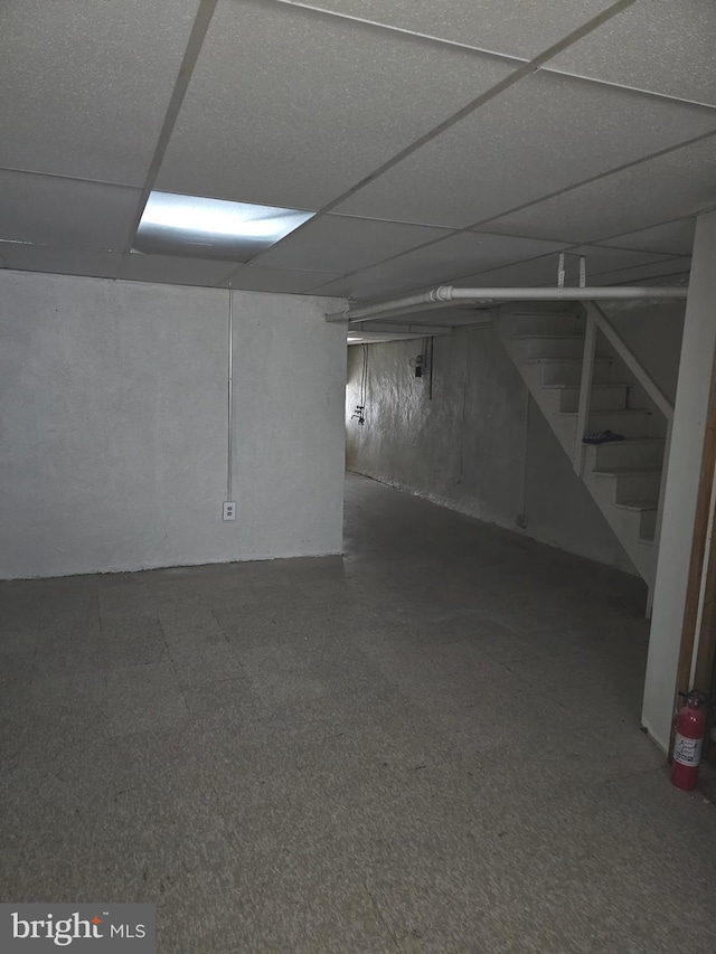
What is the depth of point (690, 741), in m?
2.33
